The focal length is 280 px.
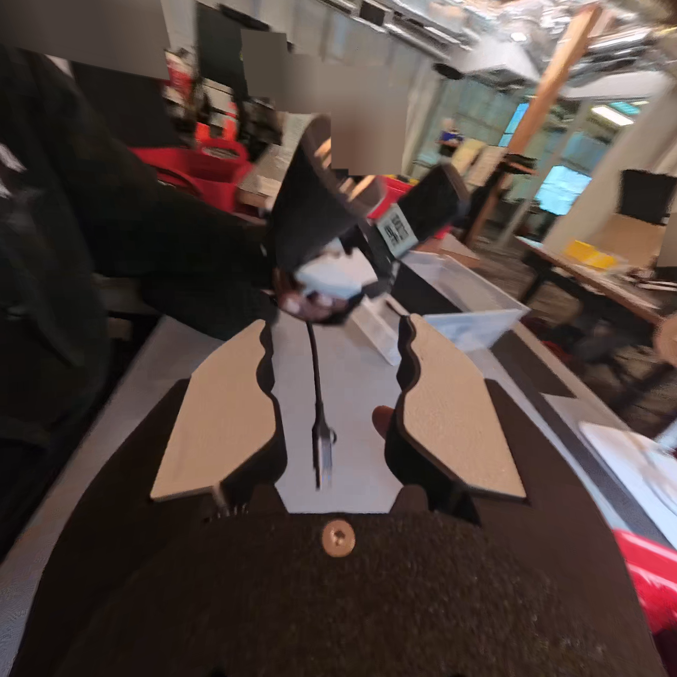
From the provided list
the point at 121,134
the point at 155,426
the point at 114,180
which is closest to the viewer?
the point at 155,426

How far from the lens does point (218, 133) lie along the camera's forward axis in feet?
12.224

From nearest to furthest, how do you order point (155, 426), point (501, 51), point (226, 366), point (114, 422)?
point (155, 426) → point (226, 366) → point (114, 422) → point (501, 51)

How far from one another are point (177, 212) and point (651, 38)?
4832 millimetres

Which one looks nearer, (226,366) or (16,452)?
(226,366)

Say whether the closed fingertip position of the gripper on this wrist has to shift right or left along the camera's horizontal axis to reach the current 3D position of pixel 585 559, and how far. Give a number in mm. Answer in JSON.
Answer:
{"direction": "right", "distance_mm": 44}

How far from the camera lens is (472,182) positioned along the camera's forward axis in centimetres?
256.7

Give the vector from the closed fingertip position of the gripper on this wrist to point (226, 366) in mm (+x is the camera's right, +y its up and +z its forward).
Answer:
(-37, -18, -49)

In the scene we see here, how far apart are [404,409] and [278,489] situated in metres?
0.212

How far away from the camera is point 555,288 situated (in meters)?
4.423

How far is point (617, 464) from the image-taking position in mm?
401

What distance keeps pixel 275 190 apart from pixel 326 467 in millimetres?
788

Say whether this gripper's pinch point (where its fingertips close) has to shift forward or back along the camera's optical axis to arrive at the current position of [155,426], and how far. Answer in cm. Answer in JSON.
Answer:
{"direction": "back", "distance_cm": 7.0}

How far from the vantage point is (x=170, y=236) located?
0.324 meters

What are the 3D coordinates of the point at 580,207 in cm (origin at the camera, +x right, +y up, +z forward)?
(364.4, 196.4, 427.0)

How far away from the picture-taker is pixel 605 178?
13.147 ft

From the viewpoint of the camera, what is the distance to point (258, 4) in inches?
174.70

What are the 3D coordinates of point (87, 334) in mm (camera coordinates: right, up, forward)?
(-236, 4, 268)

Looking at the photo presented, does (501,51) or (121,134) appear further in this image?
(501,51)

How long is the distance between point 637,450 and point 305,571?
0.630 meters

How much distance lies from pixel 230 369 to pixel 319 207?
70 millimetres

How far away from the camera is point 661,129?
142.74 inches

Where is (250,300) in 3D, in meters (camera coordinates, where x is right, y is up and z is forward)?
(-0.128, 0.056, 0.413)

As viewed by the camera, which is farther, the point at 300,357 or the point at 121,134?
the point at 121,134

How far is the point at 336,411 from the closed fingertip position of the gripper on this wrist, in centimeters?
20.9

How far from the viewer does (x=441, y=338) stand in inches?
4.33

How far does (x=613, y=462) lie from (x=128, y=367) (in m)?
0.643
